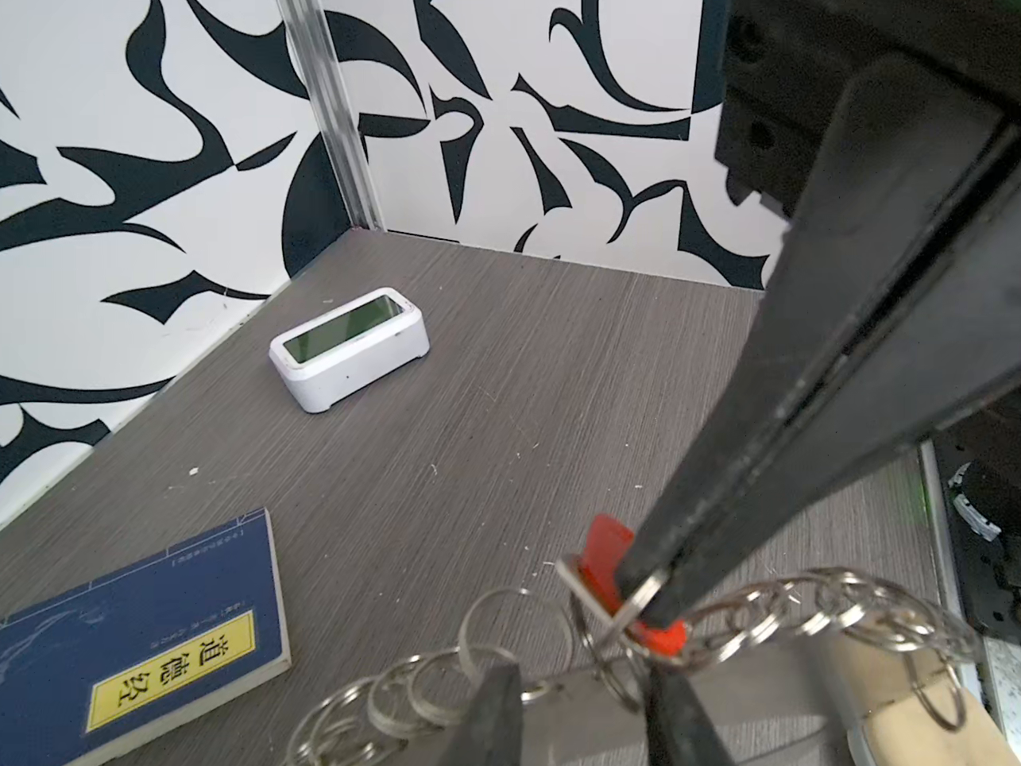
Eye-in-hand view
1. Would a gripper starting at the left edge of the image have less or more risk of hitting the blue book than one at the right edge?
more
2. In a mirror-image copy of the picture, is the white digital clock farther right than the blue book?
no
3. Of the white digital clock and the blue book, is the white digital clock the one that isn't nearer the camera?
yes
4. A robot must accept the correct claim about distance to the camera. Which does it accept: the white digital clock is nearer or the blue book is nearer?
the blue book is nearer
